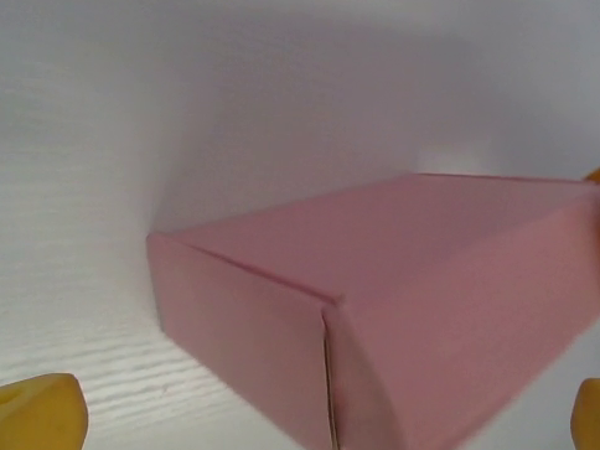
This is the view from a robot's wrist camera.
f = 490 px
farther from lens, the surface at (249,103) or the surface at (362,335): the surface at (249,103)
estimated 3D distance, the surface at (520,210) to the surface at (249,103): 112 mm
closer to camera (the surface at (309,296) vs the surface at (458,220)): the surface at (309,296)
